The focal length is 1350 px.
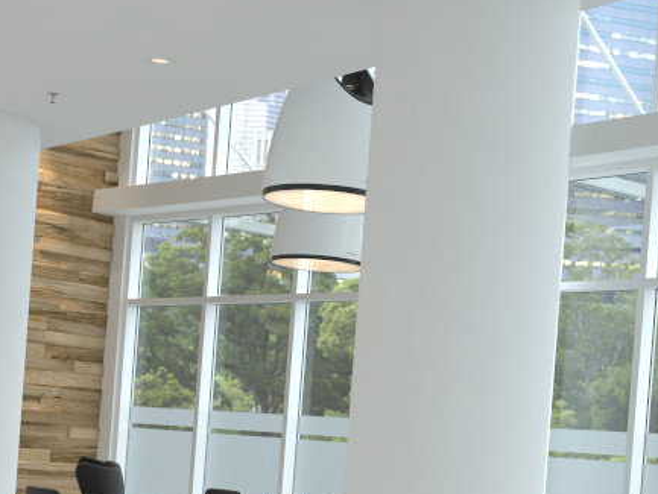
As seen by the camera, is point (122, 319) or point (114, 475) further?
point (122, 319)

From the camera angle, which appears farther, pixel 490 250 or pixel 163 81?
pixel 163 81

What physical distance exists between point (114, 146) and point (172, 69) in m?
12.2

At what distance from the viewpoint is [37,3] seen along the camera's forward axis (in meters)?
5.51

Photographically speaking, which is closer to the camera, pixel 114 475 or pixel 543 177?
pixel 543 177

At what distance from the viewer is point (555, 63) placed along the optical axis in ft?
14.3

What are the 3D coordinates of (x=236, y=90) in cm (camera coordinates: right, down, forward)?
(-43, -72, 656)

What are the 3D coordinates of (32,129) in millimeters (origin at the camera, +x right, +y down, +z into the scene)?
(-1602, -617, 7526)

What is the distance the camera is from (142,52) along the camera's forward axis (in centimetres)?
606

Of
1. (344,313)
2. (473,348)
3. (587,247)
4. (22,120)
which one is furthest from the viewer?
(344,313)

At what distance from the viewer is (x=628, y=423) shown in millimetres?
12135

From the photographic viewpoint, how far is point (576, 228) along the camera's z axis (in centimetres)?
1318

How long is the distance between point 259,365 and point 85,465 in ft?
12.2

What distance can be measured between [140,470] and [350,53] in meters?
12.5

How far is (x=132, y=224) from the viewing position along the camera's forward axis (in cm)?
1803

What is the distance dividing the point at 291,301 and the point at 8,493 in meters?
8.79

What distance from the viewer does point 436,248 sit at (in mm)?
4194

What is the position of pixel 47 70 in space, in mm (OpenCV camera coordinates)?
(-1300, -799, 6483)

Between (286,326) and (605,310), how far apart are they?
4.52 metres

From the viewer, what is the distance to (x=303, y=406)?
51.2 ft

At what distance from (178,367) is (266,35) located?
471 inches

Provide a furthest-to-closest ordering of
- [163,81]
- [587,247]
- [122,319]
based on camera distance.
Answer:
[122,319] → [587,247] → [163,81]

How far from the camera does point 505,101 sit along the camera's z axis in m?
4.25
